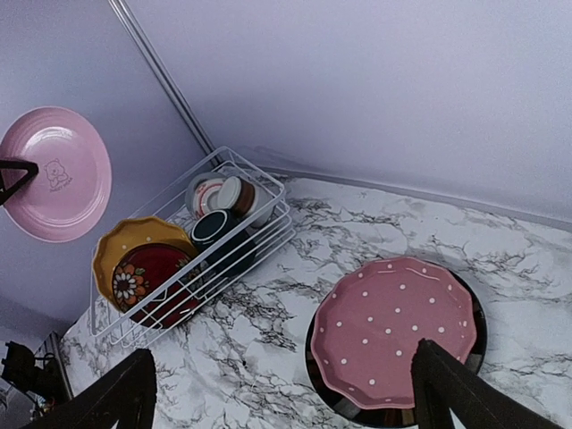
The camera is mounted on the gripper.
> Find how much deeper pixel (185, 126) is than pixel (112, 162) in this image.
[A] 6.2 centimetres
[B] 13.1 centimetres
B
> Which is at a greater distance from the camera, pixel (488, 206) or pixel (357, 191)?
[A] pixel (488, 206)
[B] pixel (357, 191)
B
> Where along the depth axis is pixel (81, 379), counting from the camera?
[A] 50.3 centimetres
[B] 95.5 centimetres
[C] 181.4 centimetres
A
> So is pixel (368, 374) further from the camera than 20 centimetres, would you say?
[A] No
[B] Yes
B
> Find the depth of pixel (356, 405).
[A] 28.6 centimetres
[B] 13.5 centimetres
A
